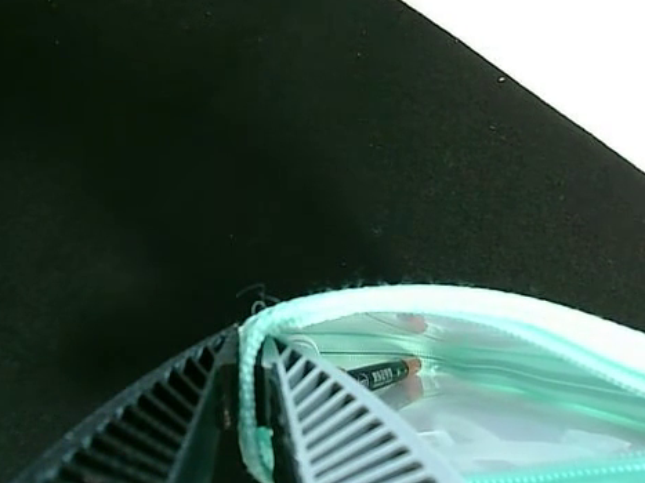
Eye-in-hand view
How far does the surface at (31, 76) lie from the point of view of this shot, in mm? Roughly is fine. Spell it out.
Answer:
two hundred thirty-eight millimetres
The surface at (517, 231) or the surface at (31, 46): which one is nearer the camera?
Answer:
the surface at (31, 46)
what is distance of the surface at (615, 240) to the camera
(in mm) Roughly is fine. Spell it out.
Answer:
three hundred five millimetres
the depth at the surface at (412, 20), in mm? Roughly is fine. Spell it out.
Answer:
two hundred eighty-one millimetres
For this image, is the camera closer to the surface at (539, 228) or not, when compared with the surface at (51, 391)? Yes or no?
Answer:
no
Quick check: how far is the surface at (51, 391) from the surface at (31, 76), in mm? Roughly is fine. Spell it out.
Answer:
one hundred twenty-one millimetres
